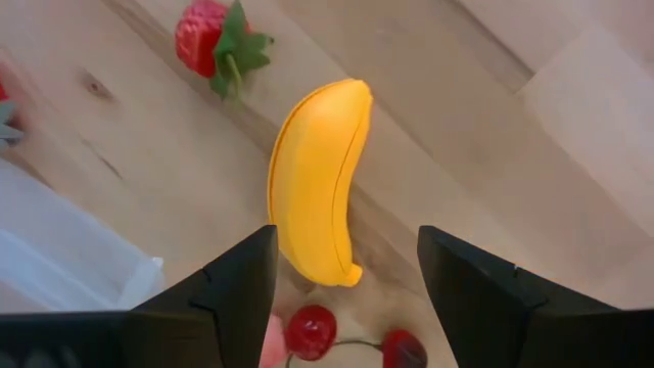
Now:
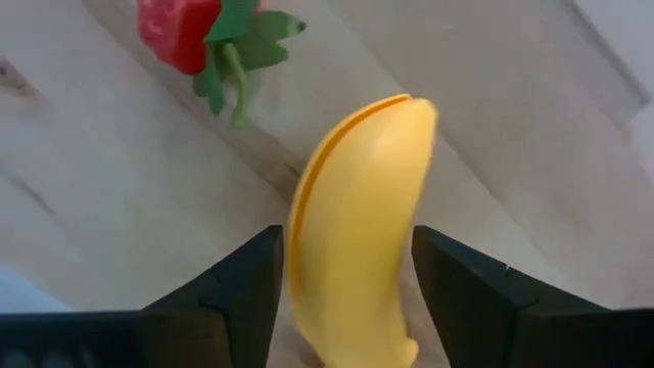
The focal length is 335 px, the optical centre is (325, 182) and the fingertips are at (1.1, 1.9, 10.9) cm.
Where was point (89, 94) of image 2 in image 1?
[147, 98]
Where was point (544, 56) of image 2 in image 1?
[452, 50]
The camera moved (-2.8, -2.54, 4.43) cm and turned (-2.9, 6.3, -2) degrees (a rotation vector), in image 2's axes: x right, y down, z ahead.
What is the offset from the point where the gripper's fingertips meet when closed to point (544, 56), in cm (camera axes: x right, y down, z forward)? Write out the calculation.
Match in image 1: (452, 50)
Lens distortion: small
Corrected for the turn = (452, 50) rotated by (2.9, -6.3, 2) degrees = (418, 39)
Parallax in x = 418 - 544 = -126 px
Pixels from centre = 418 - 325 = 93 px
Depth = (focal length * move right - pixels from centre * move ahead) / parallax = (335 * (-2.8) - 93 * 4.43) / (-126) = (-938 - 411.99) / (-126) = -1349.99 / (-126) = 10.7 cm
Right of the camera = (x - centre x) * depth / focal length = (544 - 325) * 10.7 / 335 = 7.0 cm
Down from the camera = (y - centre y) * depth / focal length = (56 - 182) * 10.7 / 335 = -4.0 cm
Offset = (right, down, depth) - fingertips = (7.0, -4.0, 10.7) - (1.1, 1.9, 10.9) = (5.9, -5.9, -0.2) cm
If I closed now, would that point be between the fingertips? no
